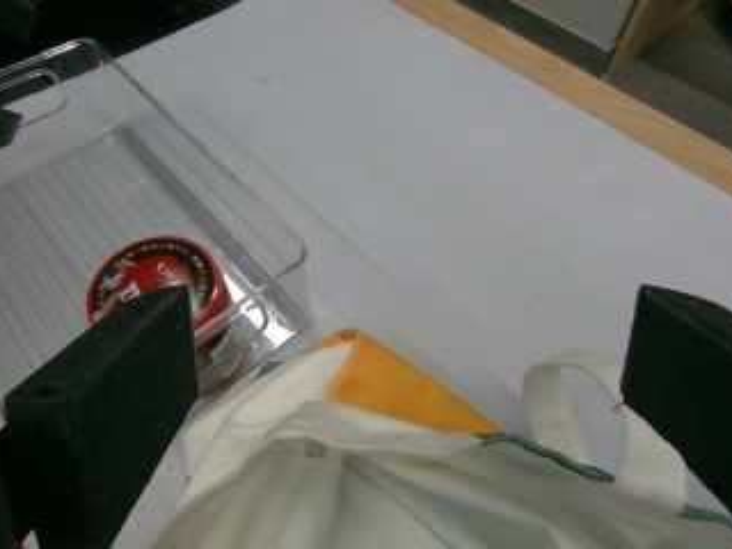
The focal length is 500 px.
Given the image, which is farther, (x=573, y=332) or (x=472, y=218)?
(x=472, y=218)

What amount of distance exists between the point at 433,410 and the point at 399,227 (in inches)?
5.78

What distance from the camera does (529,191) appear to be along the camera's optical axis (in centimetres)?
38.4

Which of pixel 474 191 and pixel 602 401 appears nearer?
pixel 602 401

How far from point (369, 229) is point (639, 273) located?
19.2 centimetres

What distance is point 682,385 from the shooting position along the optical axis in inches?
3.16

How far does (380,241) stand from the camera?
1.169 feet

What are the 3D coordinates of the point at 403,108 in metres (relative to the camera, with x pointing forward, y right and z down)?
(0.435, 0.033, -0.145)

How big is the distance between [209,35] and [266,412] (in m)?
0.413

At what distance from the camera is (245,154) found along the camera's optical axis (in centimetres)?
40.1

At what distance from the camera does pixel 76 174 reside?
387 mm

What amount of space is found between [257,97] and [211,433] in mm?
311

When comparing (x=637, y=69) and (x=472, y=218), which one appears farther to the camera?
(x=637, y=69)

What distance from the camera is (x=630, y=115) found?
45.9cm

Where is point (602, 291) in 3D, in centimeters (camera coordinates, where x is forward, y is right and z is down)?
(33.6, 16.1, 1.2)

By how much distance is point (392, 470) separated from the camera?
0.237 meters

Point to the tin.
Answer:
[158, 280]

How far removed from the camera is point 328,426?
20.8 centimetres
